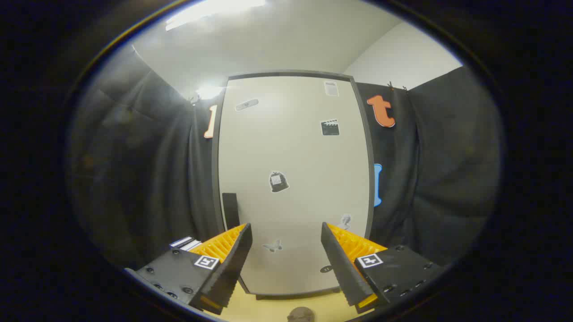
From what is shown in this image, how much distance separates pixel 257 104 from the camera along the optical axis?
30.2 cm

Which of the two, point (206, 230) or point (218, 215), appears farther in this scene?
point (206, 230)

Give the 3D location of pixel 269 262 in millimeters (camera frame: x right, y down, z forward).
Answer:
(-49, 257, 273)

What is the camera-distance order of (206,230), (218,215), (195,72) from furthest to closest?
(195,72)
(206,230)
(218,215)

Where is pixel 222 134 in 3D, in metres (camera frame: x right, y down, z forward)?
(-0.151, -0.083, 0.293)

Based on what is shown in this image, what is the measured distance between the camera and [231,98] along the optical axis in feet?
0.990

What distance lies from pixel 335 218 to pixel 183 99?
4.020 ft

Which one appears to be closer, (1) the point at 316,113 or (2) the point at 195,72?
(1) the point at 316,113

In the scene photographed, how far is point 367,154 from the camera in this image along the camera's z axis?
30.6 cm

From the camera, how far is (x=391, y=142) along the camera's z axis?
0.672 m

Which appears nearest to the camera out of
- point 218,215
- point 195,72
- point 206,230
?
point 218,215

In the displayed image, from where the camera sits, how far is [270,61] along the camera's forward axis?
1243 mm

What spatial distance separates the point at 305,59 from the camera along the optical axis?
1220 millimetres

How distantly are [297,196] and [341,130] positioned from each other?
0.191 meters

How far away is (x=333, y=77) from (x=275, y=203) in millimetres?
392

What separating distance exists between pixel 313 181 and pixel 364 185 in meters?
0.121

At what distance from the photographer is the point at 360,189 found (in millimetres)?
300

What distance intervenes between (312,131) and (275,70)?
8.89 inches

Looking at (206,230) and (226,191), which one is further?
(206,230)

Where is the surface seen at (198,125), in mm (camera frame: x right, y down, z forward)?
(-670, -341, 873)

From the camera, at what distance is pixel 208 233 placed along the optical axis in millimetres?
728

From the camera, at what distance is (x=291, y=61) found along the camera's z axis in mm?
1265

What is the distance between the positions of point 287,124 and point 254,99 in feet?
0.361
